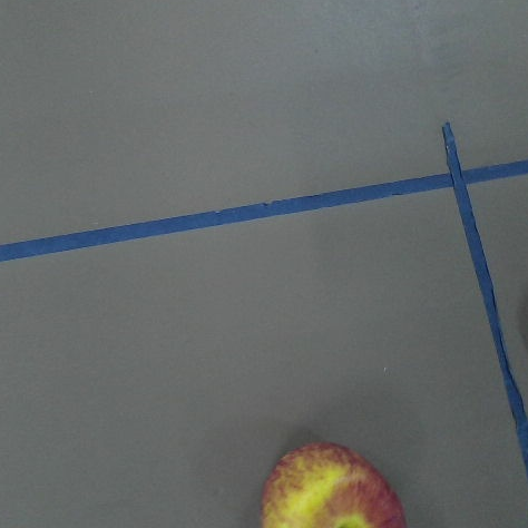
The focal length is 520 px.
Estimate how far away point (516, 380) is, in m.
0.334
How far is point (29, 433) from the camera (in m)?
0.292
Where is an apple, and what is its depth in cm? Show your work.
Location: (323, 486)
Edge pixels: (265, 485), (388, 485)
Span in pixels = 388 - 265 = 123 px
Physical span ≈ 6.2 cm
Depth = focal length · physical span / span in pixels = 520 · 6.2 / 123 = 26.2 cm
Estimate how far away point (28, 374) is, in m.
0.297
